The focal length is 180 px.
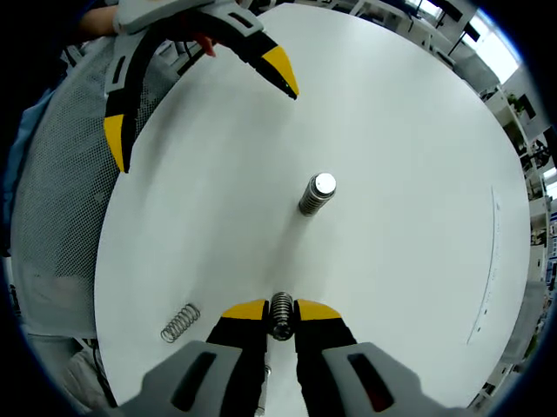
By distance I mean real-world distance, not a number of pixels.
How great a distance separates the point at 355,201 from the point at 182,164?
0.561ft

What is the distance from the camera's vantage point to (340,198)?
15.7 cm

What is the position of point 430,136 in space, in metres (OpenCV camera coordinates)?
(0.206, -0.109, 0.176)

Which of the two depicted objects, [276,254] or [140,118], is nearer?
[276,254]

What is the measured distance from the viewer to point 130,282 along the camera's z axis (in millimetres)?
138

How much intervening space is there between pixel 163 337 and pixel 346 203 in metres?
0.226

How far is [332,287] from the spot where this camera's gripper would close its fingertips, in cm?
4.4

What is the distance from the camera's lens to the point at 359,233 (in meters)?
0.152

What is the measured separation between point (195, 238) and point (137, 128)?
20.4 centimetres

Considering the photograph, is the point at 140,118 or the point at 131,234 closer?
the point at 131,234

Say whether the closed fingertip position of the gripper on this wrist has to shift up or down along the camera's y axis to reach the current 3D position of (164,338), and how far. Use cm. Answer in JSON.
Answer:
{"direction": "down", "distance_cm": 6.4}

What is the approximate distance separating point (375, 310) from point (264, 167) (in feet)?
0.559

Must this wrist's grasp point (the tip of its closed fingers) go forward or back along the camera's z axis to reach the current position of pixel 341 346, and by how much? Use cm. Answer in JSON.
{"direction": "back", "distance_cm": 6.8}

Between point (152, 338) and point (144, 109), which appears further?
point (144, 109)

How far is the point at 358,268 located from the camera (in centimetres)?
14.7

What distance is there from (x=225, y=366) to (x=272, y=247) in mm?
109

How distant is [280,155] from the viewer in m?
0.163

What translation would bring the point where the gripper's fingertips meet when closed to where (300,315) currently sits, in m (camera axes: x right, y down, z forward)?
(0.006, -0.009, -0.040)

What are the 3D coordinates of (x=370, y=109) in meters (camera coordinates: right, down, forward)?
(0.107, -0.129, 0.178)

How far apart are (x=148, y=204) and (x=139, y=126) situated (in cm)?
14.3

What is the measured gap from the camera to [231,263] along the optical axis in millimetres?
146

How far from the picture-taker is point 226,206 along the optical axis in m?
0.154

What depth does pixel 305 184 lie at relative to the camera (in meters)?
0.159

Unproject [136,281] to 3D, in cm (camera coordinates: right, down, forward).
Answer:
(-15.4, 7.1, 13.9)

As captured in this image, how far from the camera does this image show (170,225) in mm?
150
